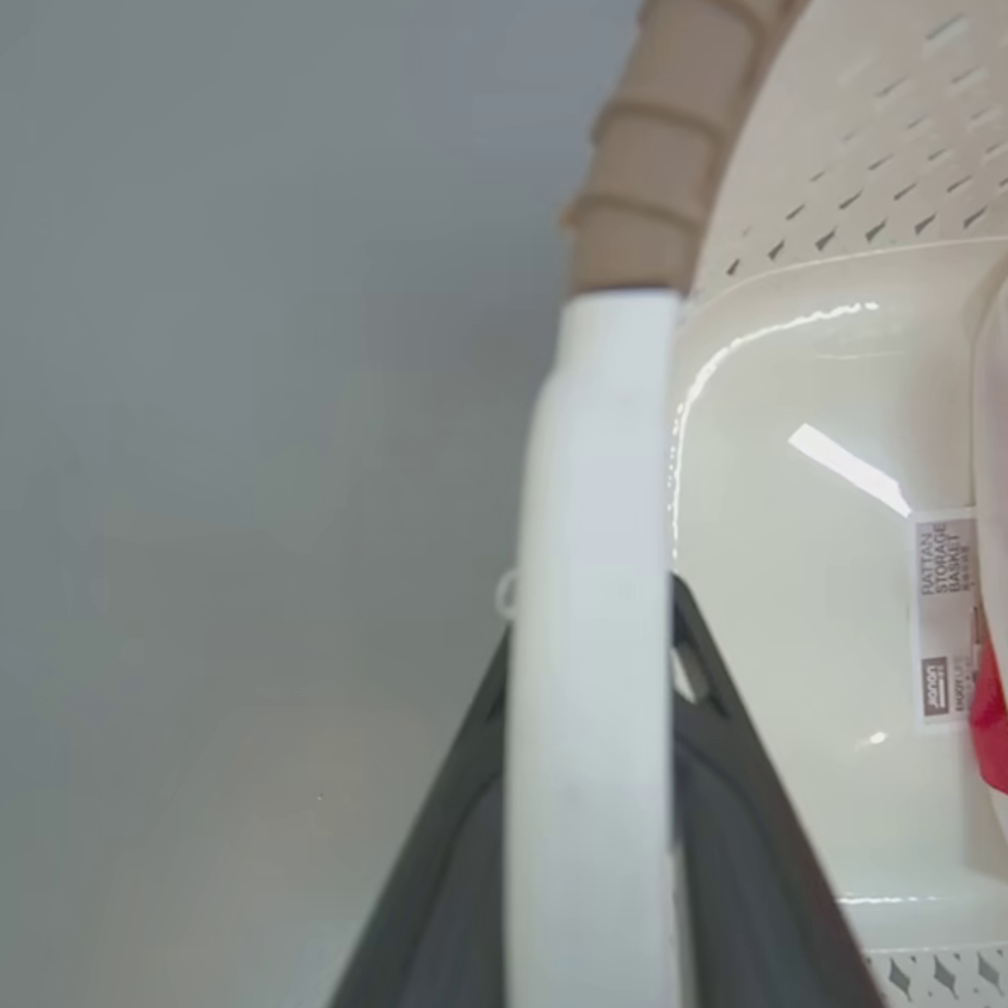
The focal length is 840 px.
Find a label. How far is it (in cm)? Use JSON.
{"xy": [947, 584], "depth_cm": 18.8}
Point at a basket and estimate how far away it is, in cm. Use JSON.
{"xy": [969, 91], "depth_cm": 13.0}
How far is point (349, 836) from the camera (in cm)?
21.4
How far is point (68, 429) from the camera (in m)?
0.205
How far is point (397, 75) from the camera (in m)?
0.211
